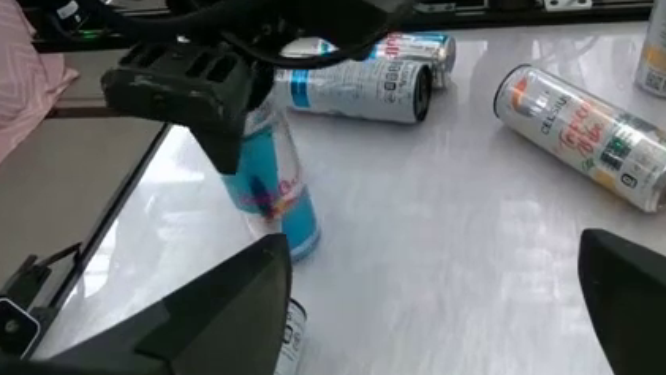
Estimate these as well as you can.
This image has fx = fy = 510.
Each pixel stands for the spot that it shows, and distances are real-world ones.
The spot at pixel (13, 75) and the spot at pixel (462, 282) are 232 cm apart.
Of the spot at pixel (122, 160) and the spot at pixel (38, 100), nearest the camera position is the spot at pixel (122, 160).
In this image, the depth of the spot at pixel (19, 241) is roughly 172 cm.
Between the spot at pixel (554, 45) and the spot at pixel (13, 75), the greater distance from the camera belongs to the spot at pixel (13, 75).
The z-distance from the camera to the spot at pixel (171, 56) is 22 cm.
